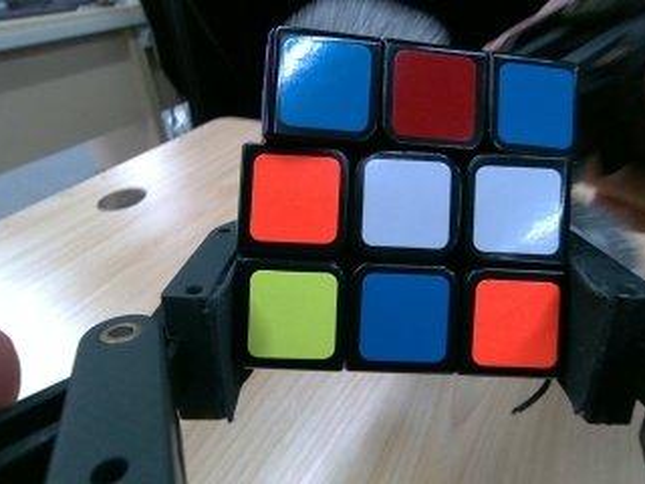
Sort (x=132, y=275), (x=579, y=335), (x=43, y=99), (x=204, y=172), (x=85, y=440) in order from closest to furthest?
(x=85, y=440), (x=579, y=335), (x=132, y=275), (x=204, y=172), (x=43, y=99)

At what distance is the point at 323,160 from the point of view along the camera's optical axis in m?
0.081

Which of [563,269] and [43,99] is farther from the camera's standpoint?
[43,99]

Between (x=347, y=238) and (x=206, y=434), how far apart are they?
0.187m

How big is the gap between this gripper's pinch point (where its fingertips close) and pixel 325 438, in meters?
0.140

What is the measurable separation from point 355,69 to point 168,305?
0.174ft

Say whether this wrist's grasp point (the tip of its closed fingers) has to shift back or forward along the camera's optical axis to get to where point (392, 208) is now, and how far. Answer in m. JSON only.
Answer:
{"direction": "back", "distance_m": 0.032}

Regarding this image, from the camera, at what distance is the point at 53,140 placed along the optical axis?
1.535 meters

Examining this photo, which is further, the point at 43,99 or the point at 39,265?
the point at 43,99

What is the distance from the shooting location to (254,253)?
83 mm

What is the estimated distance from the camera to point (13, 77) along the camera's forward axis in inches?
54.63

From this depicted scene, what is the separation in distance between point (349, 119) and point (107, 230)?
0.392 meters

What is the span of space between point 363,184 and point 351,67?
0.021 metres

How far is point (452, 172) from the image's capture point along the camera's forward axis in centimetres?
8.1

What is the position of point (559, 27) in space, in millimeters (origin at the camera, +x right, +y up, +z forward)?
(95, 86, 171)

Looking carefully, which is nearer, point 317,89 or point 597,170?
point 317,89

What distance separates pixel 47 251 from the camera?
0.394m

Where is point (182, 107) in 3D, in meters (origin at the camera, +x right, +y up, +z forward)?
(-0.597, 0.574, 1.898)

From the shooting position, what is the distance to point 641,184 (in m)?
0.171

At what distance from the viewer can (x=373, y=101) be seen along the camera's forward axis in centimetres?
8.0

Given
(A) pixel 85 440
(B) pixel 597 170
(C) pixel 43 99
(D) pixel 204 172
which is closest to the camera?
(A) pixel 85 440

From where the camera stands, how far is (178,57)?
142.8 cm

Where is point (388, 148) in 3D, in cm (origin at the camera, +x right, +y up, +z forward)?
(1.3, 1.8, 8.3)

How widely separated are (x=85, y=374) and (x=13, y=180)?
1718 mm

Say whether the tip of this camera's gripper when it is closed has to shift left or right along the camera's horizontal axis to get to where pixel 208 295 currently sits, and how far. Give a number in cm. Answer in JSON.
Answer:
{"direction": "left", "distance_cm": 3.4}

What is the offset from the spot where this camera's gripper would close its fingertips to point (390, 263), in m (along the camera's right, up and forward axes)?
(-0.002, 0.003, -0.031)

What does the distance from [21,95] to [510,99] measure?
5.629 ft
